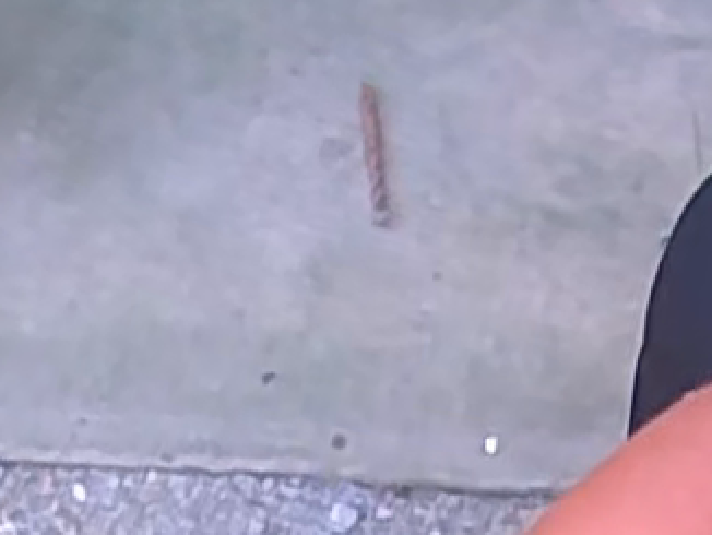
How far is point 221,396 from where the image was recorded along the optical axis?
2.880ft

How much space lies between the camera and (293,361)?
2.969ft

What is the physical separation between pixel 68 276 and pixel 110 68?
18.9cm

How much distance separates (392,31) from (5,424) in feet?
1.35

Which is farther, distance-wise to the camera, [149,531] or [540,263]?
[540,263]

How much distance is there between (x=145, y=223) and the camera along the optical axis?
96.3 centimetres

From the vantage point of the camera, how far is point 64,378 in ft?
2.89

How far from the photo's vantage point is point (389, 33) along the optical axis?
3.541 ft

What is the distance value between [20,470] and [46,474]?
15mm

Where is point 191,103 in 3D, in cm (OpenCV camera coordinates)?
(-11.6, -11.5, 103.4)

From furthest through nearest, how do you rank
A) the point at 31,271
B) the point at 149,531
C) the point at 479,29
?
the point at 479,29, the point at 31,271, the point at 149,531

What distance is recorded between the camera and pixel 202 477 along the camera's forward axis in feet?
2.77

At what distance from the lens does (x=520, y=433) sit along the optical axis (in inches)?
34.92

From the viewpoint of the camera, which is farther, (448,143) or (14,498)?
(448,143)

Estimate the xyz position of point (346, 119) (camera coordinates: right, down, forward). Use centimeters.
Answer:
(-0.7, -10.4, 102.5)

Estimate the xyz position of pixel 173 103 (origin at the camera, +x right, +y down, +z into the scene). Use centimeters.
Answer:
(-12.8, -11.5, 103.4)

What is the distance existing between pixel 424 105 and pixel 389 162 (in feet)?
0.18

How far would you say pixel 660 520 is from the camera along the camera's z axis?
25.7 cm

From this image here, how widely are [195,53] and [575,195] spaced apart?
29.2 cm

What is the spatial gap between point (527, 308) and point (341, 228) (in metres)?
0.14

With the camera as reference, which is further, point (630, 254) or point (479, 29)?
point (479, 29)

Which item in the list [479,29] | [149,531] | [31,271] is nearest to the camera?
[149,531]

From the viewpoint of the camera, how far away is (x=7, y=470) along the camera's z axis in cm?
85.5
